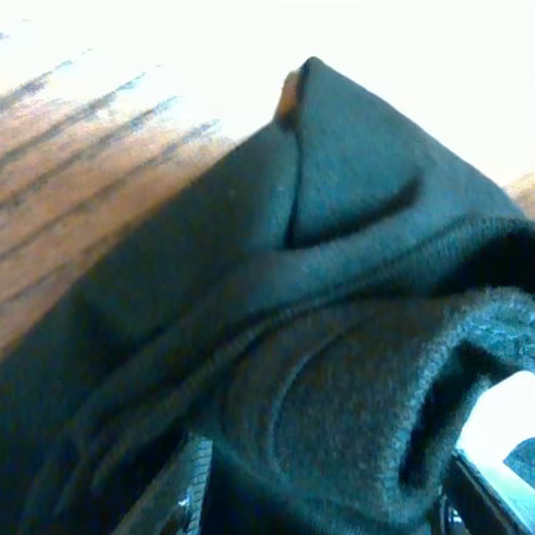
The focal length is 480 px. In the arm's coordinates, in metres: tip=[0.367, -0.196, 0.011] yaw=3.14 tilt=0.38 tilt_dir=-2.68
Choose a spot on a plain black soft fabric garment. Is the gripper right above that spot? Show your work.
Plain black soft fabric garment: at (297, 324)
Going straight down, the gripper lands at: (316, 439)
Gap right in the picture ≈ -0.004 m
Gap up in the picture ≈ 0.026 m
Picture right, in the arm's axes = (cos(yaw), sin(yaw)) = (cos(3.14), sin(3.14)) = (-1.000, 0.002)
Picture up, in the arm's axes = (-sin(yaw), cos(yaw)) = (-0.002, -1.000)
Move = gap right × picture right + gap up × picture up = -0.004 × (-1.000, 0.002) + 0.026 × (-0.002, -1.000) = (0.004, -0.026) m
Target = tip + move = (0.367, -0.196) + (0.004, -0.026) = (0.371, -0.222) m
Length of the move = √(0.004² + (-0.026)²) = 0.026 m
Lined up (within 0.02 m)? 0.026 ≥ 0.02, so no
